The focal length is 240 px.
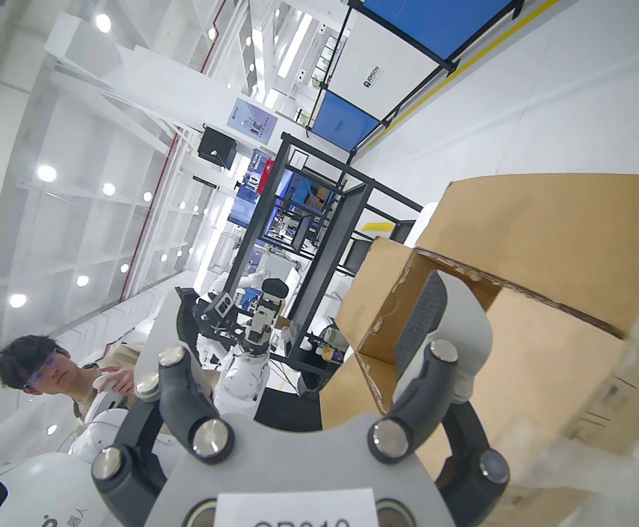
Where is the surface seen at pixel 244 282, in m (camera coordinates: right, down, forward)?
(-0.504, 0.144, 1.850)

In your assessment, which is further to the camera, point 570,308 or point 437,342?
point 570,308

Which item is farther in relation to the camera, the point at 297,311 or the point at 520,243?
the point at 297,311

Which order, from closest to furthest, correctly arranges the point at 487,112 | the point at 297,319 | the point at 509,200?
the point at 509,200
the point at 297,319
the point at 487,112

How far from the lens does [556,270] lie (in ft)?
0.655

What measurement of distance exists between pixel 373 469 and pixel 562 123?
5.463 feet

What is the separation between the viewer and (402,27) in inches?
78.97

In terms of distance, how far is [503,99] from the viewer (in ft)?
4.671

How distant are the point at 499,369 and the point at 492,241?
0.462 ft

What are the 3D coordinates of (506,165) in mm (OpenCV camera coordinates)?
(1076, -544, 1249)

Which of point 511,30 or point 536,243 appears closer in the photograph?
point 536,243

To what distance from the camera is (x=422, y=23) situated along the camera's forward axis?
1.889m

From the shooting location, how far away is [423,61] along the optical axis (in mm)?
2256

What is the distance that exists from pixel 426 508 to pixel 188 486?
0.184 ft

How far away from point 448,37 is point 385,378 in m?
2.851

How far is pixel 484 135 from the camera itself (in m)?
1.492

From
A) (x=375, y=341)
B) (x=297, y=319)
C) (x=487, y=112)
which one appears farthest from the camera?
(x=487, y=112)

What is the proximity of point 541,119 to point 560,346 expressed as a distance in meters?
1.583

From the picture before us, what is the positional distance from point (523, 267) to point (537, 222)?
49 millimetres

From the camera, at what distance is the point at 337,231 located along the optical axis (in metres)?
1.044

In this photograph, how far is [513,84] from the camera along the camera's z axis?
1370mm

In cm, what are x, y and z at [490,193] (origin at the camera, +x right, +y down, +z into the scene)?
(23.4, -9.2, 30.1)

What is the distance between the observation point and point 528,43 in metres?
1.339
